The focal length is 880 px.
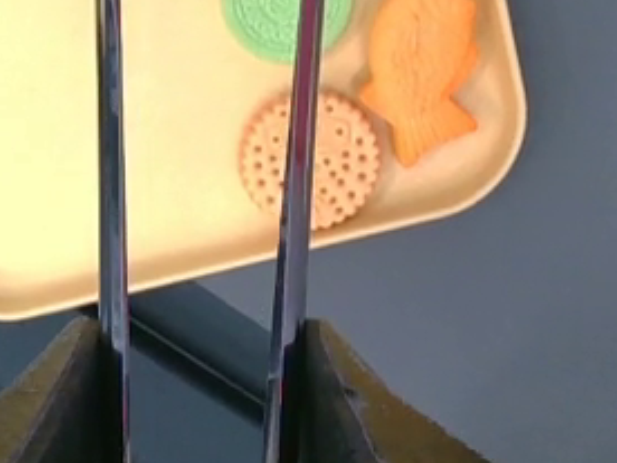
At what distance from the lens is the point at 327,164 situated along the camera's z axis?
0.300 metres

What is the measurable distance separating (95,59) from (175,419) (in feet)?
0.458

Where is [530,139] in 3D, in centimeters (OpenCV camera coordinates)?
(7.7, -3.2, 31.3)

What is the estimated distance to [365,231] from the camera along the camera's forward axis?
1.002ft

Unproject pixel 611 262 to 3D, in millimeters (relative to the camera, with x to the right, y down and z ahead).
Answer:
(108, 11, 325)

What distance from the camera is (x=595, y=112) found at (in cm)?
31.1

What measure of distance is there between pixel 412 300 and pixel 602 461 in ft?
0.322

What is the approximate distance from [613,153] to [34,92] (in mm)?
204

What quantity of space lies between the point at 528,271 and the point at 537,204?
0.082 ft

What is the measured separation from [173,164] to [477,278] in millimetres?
118

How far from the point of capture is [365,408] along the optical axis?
0.339ft

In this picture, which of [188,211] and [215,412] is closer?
[188,211]

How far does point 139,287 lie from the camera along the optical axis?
0.312 m

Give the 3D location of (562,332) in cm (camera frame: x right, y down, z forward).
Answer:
(9.2, 3.7, 33.2)

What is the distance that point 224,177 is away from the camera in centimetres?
31.2

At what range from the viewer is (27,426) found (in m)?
0.092

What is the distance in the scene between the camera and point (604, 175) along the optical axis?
1.039 feet

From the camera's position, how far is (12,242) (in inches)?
12.47

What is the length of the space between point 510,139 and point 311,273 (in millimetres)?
84
